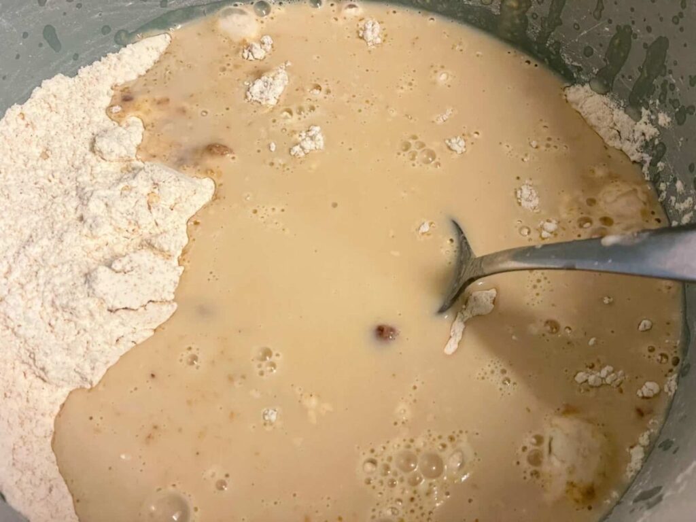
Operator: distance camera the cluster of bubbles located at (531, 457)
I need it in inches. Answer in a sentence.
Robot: The depth is 15 in.
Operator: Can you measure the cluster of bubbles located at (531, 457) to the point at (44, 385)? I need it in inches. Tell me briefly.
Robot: 7 in
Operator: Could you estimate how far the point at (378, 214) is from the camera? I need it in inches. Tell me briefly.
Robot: 16 in, roughly.
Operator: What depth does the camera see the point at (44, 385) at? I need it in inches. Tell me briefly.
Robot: 15 in or so.
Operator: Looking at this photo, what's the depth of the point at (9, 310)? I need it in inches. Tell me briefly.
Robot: Roughly 15 in.
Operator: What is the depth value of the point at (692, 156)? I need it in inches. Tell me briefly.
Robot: Somewhere near 16 in.
